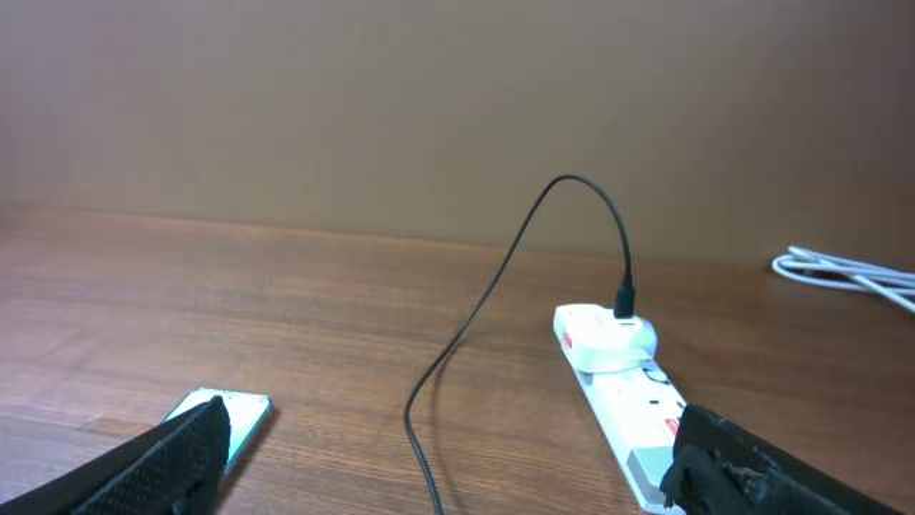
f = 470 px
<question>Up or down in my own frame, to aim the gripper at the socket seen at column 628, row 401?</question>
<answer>For pointing at the socket seen at column 628, row 401, the required vertical shift in the gripper frame is down.</answer>
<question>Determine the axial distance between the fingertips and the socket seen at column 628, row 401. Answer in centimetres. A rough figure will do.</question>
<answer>That'd be 19 centimetres.</answer>
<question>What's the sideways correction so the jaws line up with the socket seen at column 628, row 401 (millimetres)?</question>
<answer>Roughly 124 millimetres right for the socket seen at column 628, row 401.</answer>
